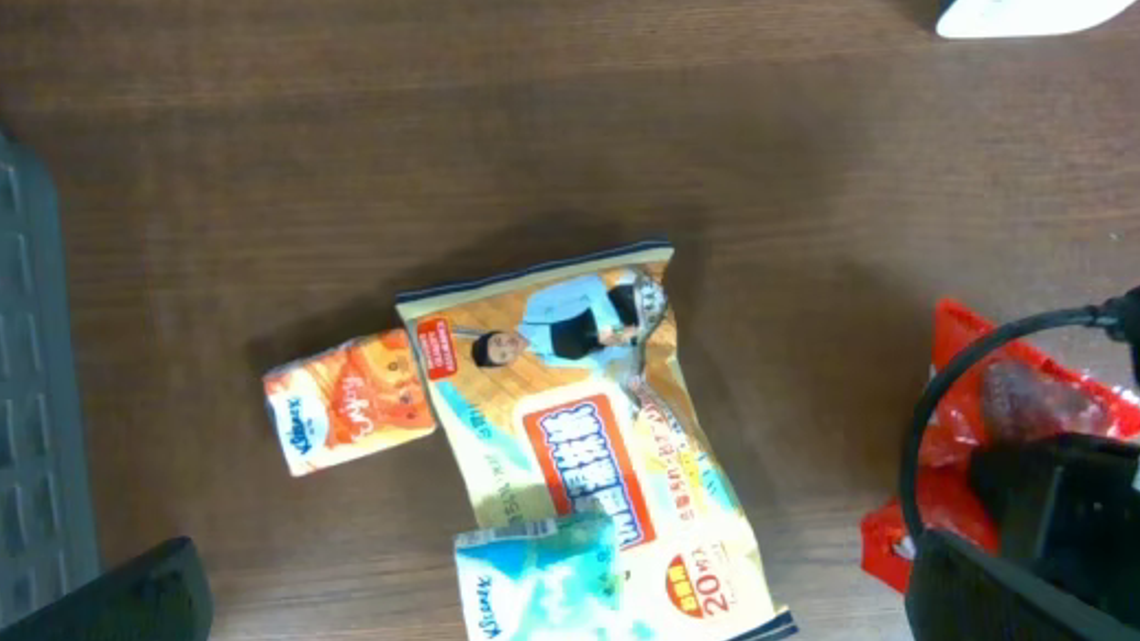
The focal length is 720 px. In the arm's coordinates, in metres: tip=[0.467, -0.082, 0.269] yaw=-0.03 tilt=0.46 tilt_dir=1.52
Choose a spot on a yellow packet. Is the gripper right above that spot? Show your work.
Yellow packet: pixel (545, 341)
Where the gripper would land: (554, 399)
Error right in the picture ~ -0.004 m
Error up in the picture ~ 0.027 m
Picture right, in the arm's axes = (cos(yaw), sin(yaw)) = (cos(-0.03), sin(-0.03)) = (1.000, -0.030)
Picture up, in the arm's axes = (-sin(yaw), cos(yaw)) = (0.030, 1.000)
Move = error right * picture right + error up * picture up = -0.004 * (1.000, -0.030) + 0.027 * (0.030, 1.000) = (-0.003, 0.027) m
New position = tip + move = (0.467, -0.082) + (-0.003, 0.027) = (0.464, -0.055) m
Distance to move = sqrt((-0.003)**2 + 0.027**2) = 0.027 m
Lined up (within 0.02 m)? 0.027 >= 0.02, so no
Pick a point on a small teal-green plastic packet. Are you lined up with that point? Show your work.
Small teal-green plastic packet: pixel (541, 585)
Where the gripper would land: (554, 399)
Error right in the picture ~ -0.006 m
Error up in the picture ~ -0.081 m
Picture right, in the arm's axes = (cos(yaw), sin(yaw)) = (cos(-0.03), sin(-0.03)) = (1.000, -0.030)
Picture up, in the arm's axes = (-sin(yaw), cos(yaw)) = (0.030, 1.000)
Move = error right * picture right + error up * picture up = -0.006 * (1.000, -0.030) + (-0.081) * (0.030, 1.000) = (-0.008, -0.081) m
New position = tip + move = (0.467, -0.082) + (-0.008, -0.081) = (0.459, -0.163) m
Distance to move = sqrt((-0.008)**2 + (-0.081)**2) = 0.081 m
Lined up (within 0.02 m)? 0.081 >= 0.02, so no
